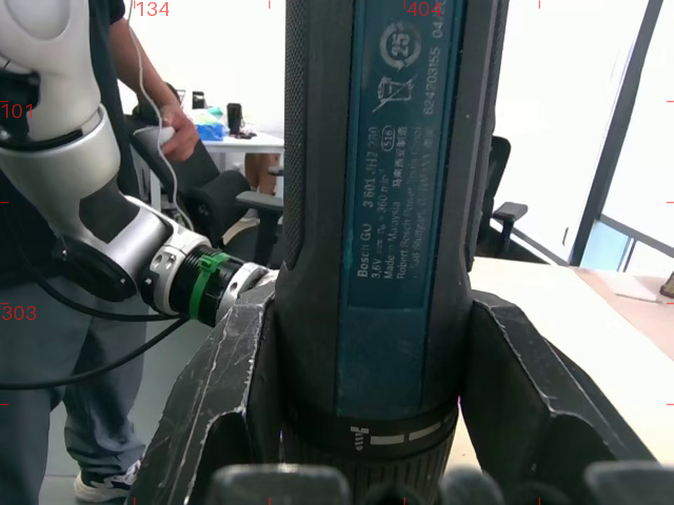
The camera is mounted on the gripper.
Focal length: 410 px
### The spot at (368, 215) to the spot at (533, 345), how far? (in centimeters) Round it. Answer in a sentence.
The actual distance between the spot at (368, 215) and the spot at (533, 345) is close to 3 cm.

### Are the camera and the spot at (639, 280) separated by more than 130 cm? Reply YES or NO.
NO

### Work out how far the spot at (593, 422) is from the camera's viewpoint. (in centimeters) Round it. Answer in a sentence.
The distance between the lens and the spot at (593, 422) is 6 cm.

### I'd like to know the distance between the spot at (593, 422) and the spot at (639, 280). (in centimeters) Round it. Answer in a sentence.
The real-world distance between the spot at (593, 422) and the spot at (639, 280) is approximately 76 cm.

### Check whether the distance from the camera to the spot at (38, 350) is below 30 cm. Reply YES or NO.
NO

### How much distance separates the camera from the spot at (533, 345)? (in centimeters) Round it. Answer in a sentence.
From where the picture was taken, the spot at (533, 345) is about 7 cm away.

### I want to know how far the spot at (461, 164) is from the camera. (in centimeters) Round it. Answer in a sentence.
From the viewpoint of this photo, the spot at (461, 164) is 6 cm away.

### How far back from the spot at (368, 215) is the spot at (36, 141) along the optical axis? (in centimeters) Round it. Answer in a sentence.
The extra depth of the spot at (36, 141) over the spot at (368, 215) is 17 cm.

